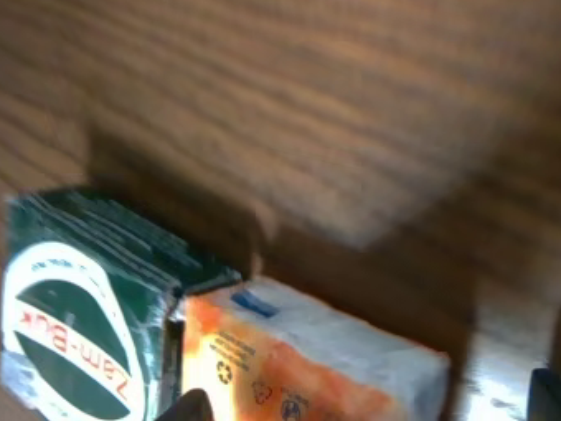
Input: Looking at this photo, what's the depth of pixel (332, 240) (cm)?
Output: approx. 12.0 centimeters
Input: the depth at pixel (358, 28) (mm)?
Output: approx. 109 millimeters
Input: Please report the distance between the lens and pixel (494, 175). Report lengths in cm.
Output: approx. 9.7 centimeters
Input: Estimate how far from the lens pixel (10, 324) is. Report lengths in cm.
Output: approx. 15.6 centimeters
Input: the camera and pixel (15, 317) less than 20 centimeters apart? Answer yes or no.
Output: yes
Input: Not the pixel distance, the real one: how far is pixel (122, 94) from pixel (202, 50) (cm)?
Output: approx. 3.1 centimeters
